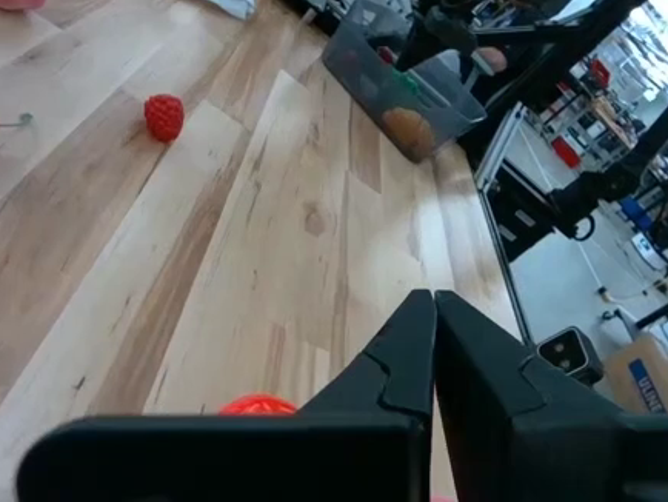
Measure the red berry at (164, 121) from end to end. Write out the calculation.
Physical size ≈ 2.8 cm
Opposite edges: (164, 94), (164, 140)
Size in the image = 140 - 94 = 46 px
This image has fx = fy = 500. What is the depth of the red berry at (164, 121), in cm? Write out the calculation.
Distance from the camera = focal length × physical size / size in the image = 500 × 2.8 / 46 = 30.4 cm
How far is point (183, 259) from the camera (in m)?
0.26
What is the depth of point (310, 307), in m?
0.31
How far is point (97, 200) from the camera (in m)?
0.25
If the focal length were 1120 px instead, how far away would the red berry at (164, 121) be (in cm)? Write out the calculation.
Distance from the camera = focal length × physical size / size in the image = 1120 × 2.8 / 46 = 68.2 cm
